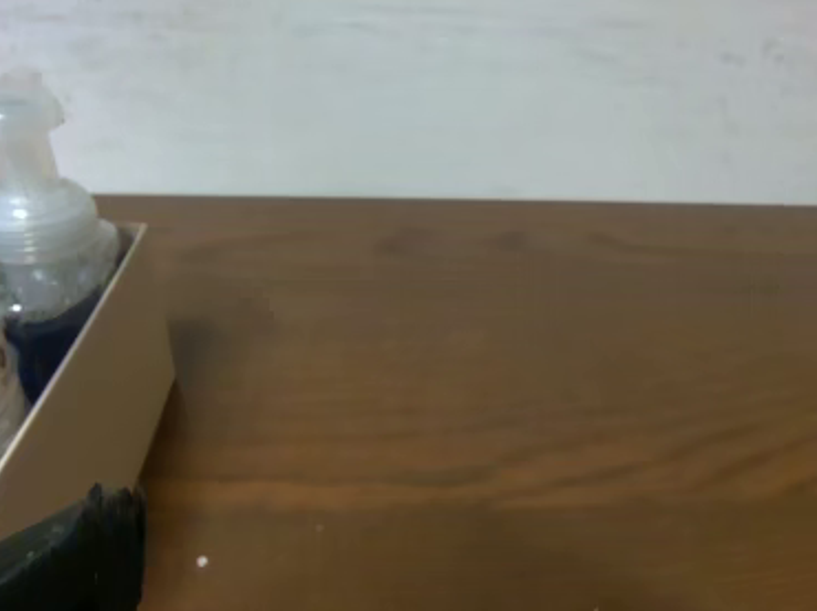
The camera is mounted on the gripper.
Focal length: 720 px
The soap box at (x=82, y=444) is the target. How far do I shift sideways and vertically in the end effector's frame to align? Left: 0.152 meters, then down: 0.089 meters
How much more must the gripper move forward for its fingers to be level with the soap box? 0.141 meters
